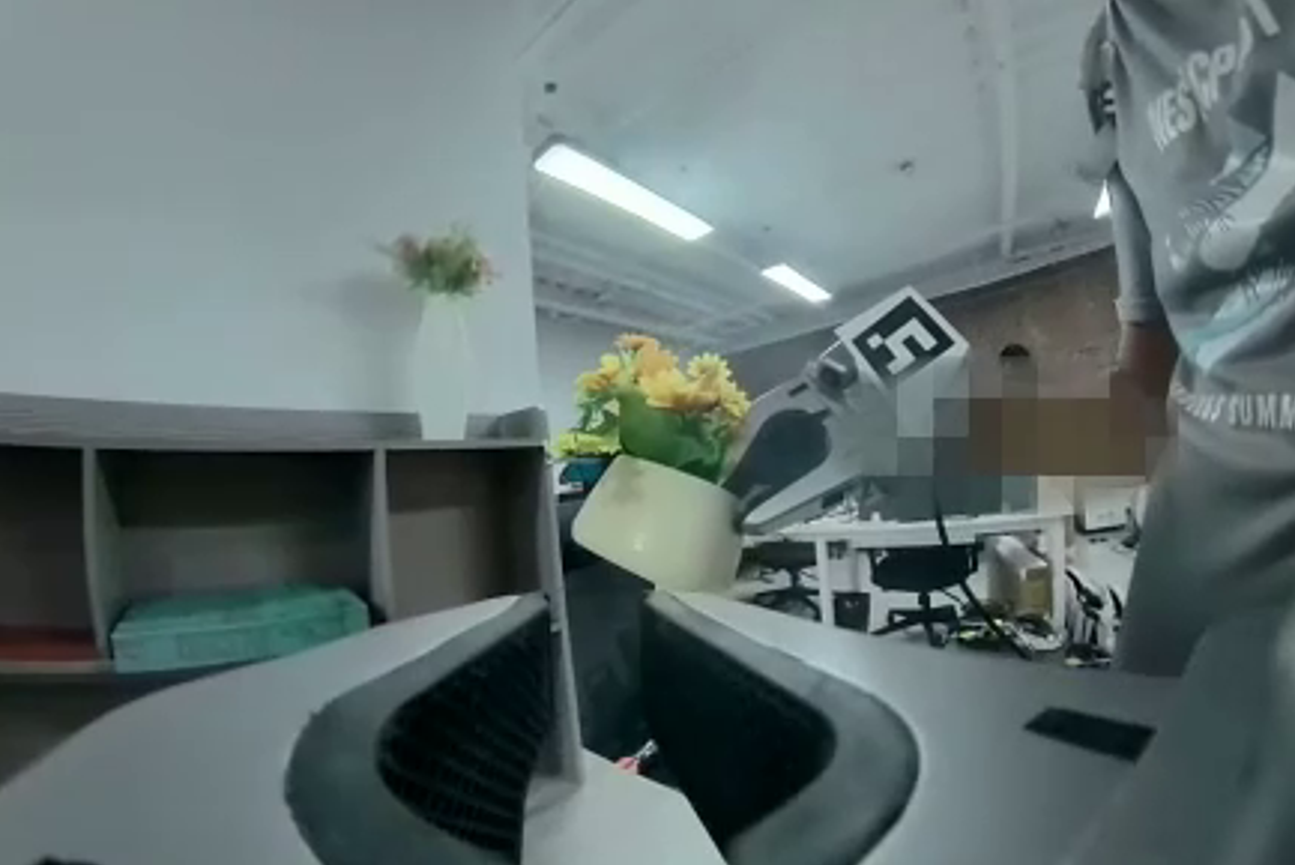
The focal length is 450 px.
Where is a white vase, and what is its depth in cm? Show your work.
Pixel: (662, 525)
Edges: (586, 498), (738, 554)
Span in pixels = √((738 − 586)² + (554 − 498)²) = 162 px
True span ≈ 11.1 cm
Distance = focal length × true span ÷ span in pixels = 450 × 11.1 ÷ 162 = 30.8 cm
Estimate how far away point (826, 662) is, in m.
0.062
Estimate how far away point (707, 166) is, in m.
1.791
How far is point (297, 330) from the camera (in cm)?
39.8
